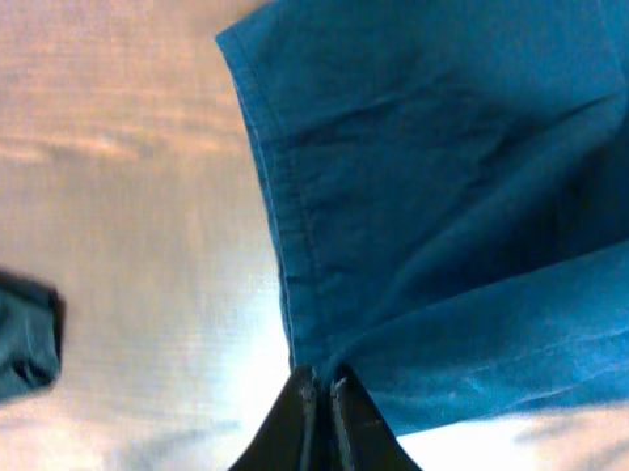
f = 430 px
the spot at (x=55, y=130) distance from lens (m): 0.29
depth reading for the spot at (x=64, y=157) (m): 0.29
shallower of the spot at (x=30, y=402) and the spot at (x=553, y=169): spot at (x=553, y=169)
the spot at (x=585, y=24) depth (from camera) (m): 0.25
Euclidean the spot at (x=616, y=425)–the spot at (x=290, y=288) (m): 0.23
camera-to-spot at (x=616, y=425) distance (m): 0.27
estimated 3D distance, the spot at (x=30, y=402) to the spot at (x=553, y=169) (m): 0.38
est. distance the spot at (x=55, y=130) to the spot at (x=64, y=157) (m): 0.02
